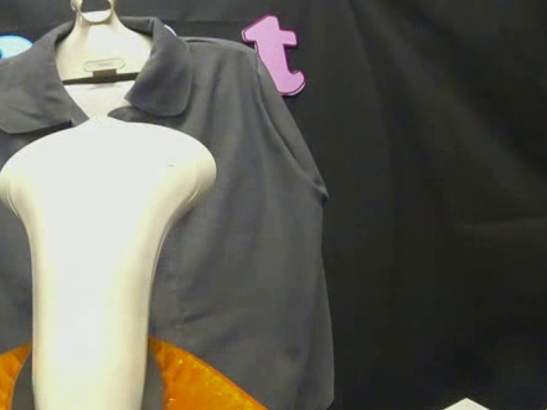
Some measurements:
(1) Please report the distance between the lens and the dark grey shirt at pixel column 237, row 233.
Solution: 45.5 cm
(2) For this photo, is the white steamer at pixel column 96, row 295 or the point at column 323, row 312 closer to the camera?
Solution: The white steamer at pixel column 96, row 295
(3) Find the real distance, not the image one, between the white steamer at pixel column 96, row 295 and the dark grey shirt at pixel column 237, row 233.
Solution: 34.8 cm
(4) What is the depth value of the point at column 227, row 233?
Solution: 45.1 cm
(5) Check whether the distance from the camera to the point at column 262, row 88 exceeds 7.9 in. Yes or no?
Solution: Yes
